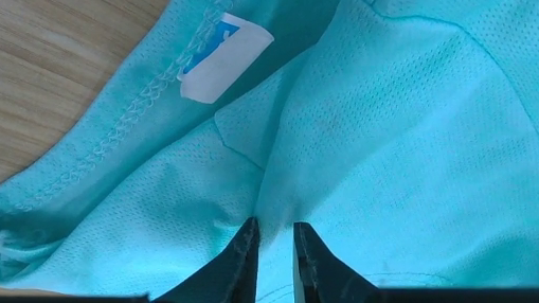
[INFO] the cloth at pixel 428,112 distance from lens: 13 cm.
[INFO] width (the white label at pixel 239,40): 1 cm.
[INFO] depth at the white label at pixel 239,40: 10 cm.
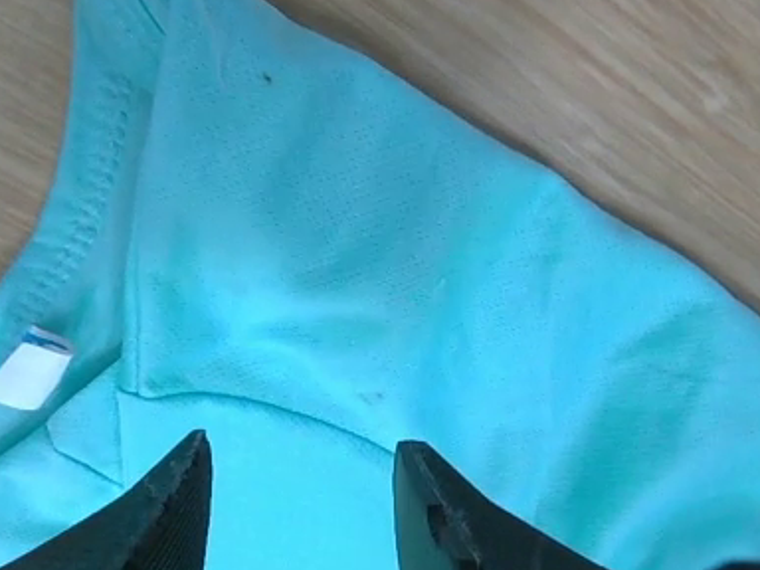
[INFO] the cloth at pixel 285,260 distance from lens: 19 cm.
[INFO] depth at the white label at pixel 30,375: 19 cm.
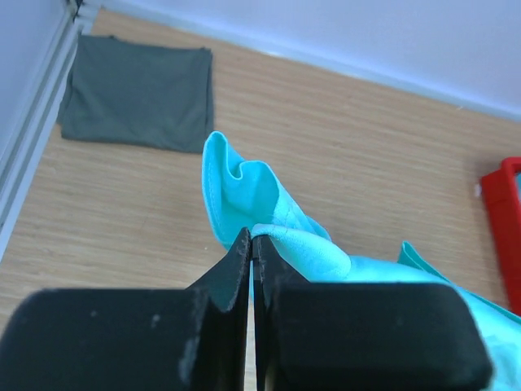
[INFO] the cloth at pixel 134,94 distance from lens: 53 cm.
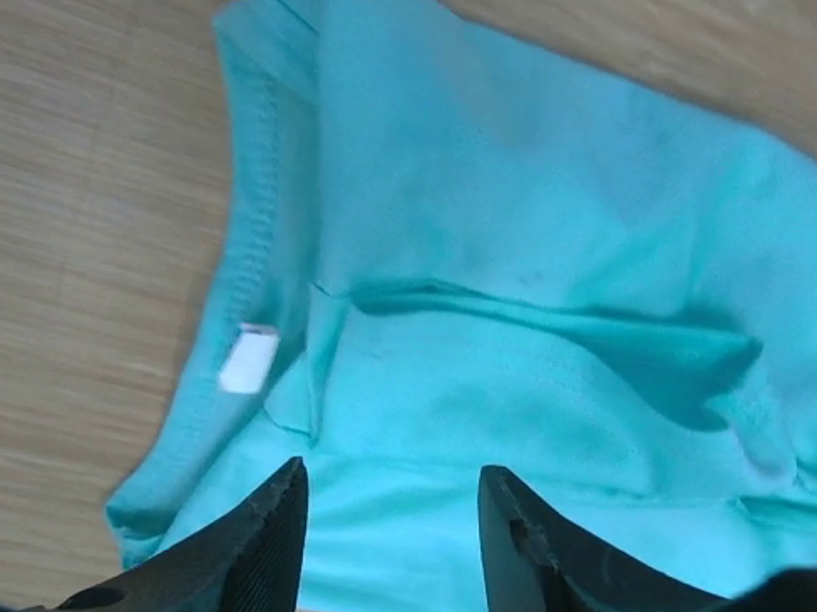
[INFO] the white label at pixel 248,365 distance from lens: 20 cm.
